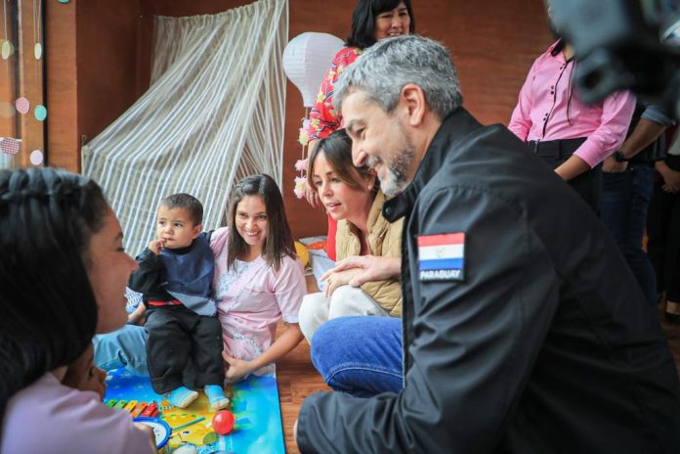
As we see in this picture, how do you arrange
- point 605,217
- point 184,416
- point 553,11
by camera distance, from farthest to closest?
point 605,217 > point 184,416 > point 553,11

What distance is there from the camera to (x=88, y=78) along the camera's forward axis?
13.0 ft

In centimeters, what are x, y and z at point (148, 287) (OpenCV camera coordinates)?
(-73, 23, 208)

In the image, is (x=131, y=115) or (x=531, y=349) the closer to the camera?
(x=531, y=349)

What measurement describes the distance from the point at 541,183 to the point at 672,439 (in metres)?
0.44

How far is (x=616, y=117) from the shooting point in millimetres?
1883

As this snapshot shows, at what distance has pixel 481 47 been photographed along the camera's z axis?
4.97 metres

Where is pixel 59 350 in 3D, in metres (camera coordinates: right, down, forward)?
(-0.40, 0.17, 0.77)

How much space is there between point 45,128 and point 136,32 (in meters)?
1.31

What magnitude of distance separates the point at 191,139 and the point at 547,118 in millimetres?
2343

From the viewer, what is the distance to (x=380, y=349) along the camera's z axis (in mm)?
1284

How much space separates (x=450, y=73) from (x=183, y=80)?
3132mm

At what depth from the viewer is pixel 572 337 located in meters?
0.81

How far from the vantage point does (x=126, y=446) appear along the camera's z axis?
0.78 m

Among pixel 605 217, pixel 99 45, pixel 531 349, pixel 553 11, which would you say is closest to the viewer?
pixel 553 11

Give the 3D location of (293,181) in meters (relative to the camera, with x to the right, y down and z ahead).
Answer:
(-0.42, -0.41, 4.94)

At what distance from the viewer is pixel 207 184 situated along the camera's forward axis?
3.36 m

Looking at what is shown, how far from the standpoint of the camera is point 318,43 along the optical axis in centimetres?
372

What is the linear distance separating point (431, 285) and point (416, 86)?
1.38ft

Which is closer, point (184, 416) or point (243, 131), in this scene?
point (184, 416)

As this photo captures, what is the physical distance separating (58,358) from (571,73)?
6.07ft

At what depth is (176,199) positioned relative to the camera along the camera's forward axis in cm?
223
